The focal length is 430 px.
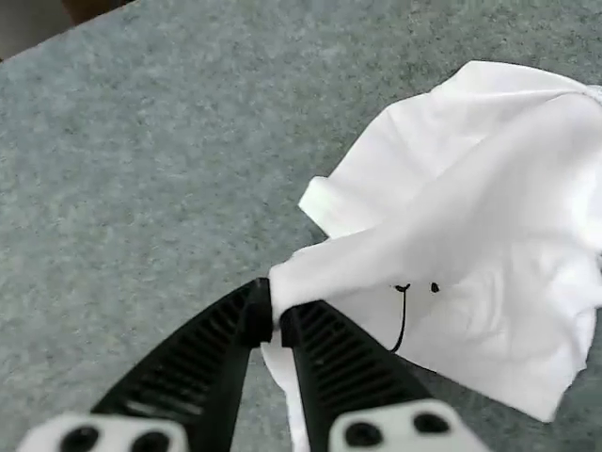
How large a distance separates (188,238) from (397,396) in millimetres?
222

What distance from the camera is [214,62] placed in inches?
12.28

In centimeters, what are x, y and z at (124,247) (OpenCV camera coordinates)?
(-11.2, 1.7, 29.0)

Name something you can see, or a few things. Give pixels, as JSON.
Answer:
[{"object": "white shirt", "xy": [470, 207]}]

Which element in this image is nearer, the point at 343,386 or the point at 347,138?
the point at 343,386

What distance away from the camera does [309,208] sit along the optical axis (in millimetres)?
268

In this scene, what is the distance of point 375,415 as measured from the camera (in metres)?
0.076

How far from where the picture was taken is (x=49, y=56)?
1.078ft

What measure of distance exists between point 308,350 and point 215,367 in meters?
0.022

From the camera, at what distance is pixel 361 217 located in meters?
0.252

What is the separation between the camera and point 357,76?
0.979ft

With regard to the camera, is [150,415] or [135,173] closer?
[150,415]

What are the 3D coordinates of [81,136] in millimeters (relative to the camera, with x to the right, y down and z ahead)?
(-151, -62, 311)

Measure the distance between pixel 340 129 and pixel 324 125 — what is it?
1.2 centimetres

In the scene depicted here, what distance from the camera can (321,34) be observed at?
30.8 cm

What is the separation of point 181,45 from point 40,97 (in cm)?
11.2

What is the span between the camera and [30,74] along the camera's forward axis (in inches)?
12.85

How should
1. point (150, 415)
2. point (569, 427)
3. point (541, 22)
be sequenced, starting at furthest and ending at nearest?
1. point (541, 22)
2. point (569, 427)
3. point (150, 415)
